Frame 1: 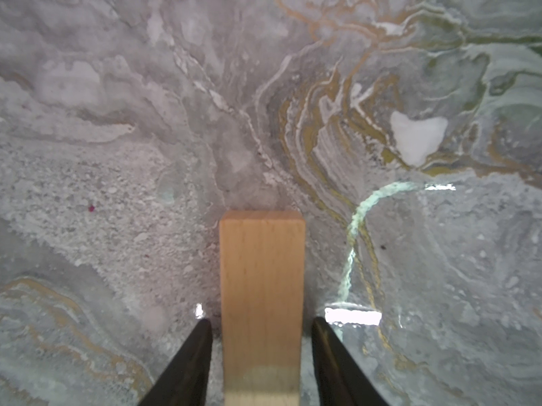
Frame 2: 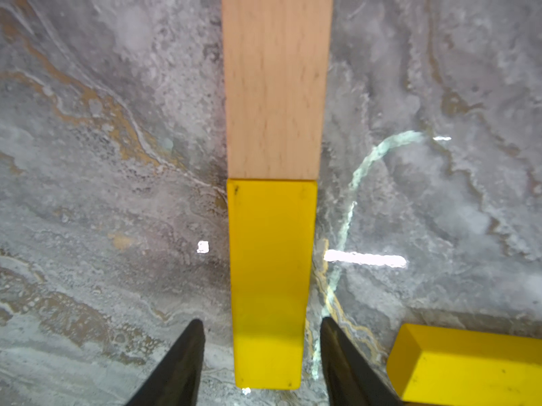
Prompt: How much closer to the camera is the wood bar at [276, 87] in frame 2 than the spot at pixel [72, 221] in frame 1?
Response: 2.4 cm.

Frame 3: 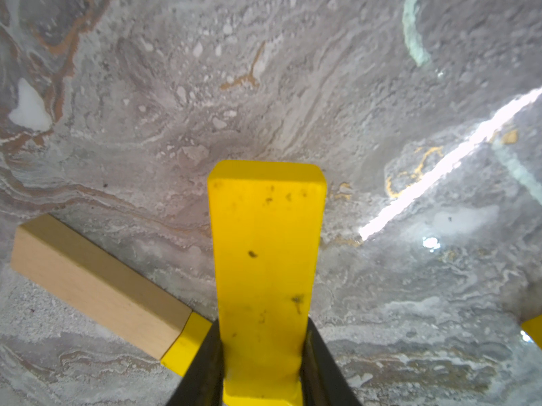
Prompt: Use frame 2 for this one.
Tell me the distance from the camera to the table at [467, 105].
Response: 8.1 cm.

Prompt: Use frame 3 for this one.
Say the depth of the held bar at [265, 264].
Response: 6.5 cm.

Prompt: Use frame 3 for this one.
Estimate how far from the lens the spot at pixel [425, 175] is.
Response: 8.6 cm.

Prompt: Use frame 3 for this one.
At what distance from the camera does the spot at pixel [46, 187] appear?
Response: 10.8 cm.

